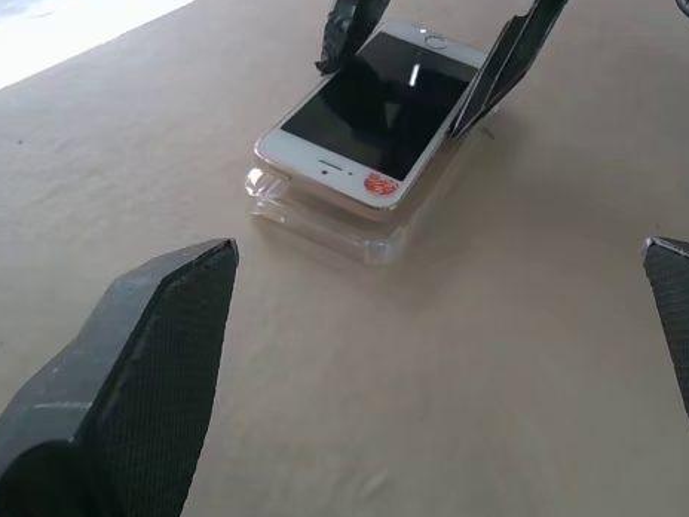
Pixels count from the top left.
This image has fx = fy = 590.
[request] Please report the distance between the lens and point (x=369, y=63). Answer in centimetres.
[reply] 24.3
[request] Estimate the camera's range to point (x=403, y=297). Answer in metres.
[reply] 0.184
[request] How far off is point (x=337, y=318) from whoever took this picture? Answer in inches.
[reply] 7.0
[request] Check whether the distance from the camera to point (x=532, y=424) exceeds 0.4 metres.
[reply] Nope.
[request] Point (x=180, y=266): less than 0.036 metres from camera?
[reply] Nope.
